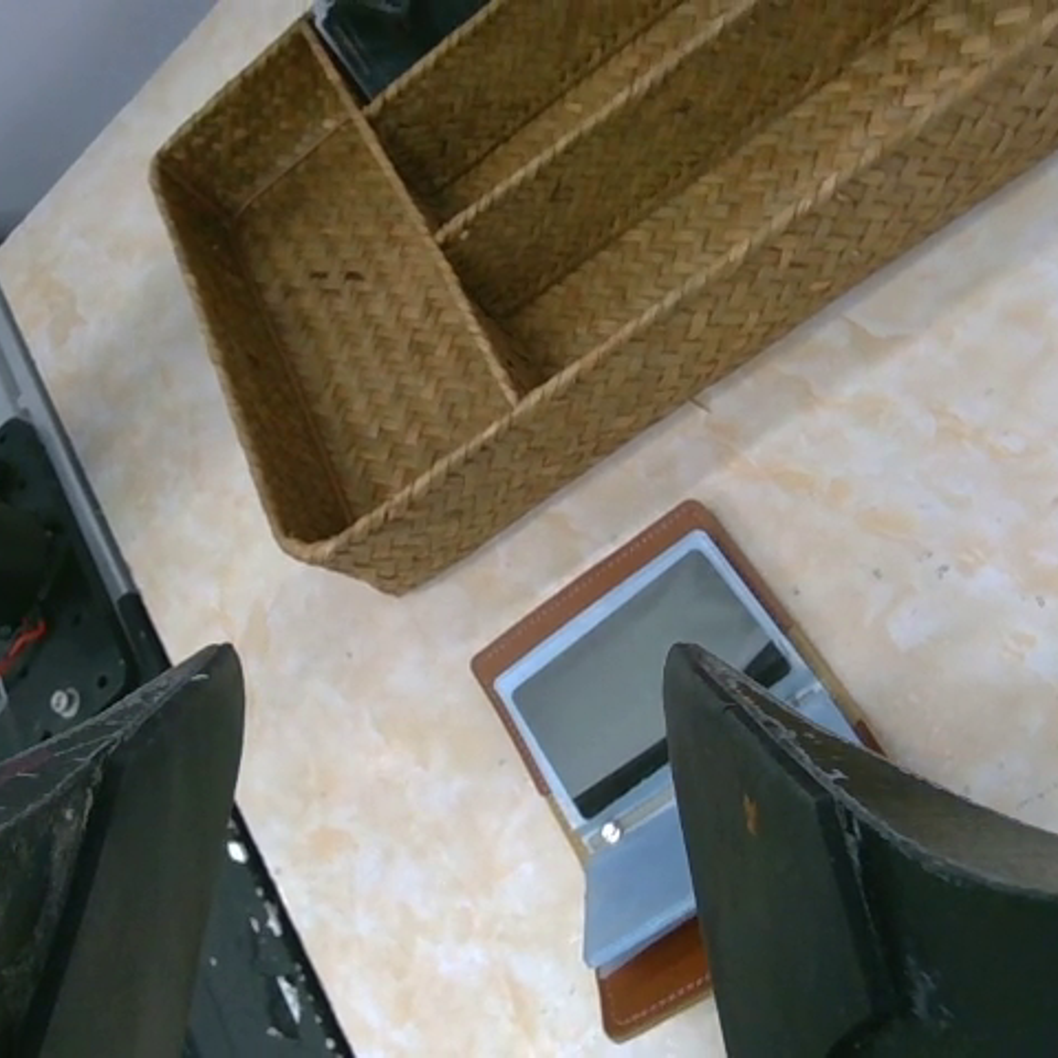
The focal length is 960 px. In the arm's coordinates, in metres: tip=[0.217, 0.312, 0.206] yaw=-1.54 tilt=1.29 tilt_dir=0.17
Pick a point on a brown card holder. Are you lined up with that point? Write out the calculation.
Brown card holder: at (655, 986)
Where the gripper would land if lowered straight down: (727, 800)
Error right in the picture ≈ -0.014 m
Error up in the picture ≈ -0.053 m
Picture right, in the arm's axes = (cos(yaw), sin(yaw)) = (cos(-1.54), sin(-1.54)) = (0.031, -1.000)
Picture up, in the arm's axes = (-sin(yaw), cos(yaw)) = (1.000, 0.031)
Move = error right × picture right + error up × picture up = -0.014 × (0.031, -1.000) + (-0.053) × (1.000, 0.031) = (-0.053, 0.012) m
Target = tip + move = (0.217, 0.312) + (-0.053, 0.012) = (0.164, 0.324) m
Distance to move = √((-0.053)² + 0.012²) = 0.054 m
Lined up (within 0.02 m)? 0.054 ≥ 0.02, so no
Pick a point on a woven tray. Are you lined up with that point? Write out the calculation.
Woven tray: at (501, 252)
Where the gripper would land if lowered straight down: (727, 800)
Error right in the picture ≈ -0.057 m
Error up in the picture ≈ 0.204 m
Picture right, in the arm's axes = (cos(yaw), sin(yaw)) = (cos(-1.54), sin(-1.54)) = (0.031, -1.000)
Picture up, in the arm's axes = (-sin(yaw), cos(yaw)) = (1.000, 0.031)
Move = error right × picture right + error up × picture up = -0.057 × (0.031, -1.000) + 0.204 × (1.000, 0.031) = (0.202, 0.063) m
Target = tip + move = (0.217, 0.312) + (0.202, 0.063) = (0.419, 0.375) m
Distance to move = √(0.202² + 0.063²) = 0.212 m
Lined up (within 0.02 m)? 0.212 ≥ 0.02, so no
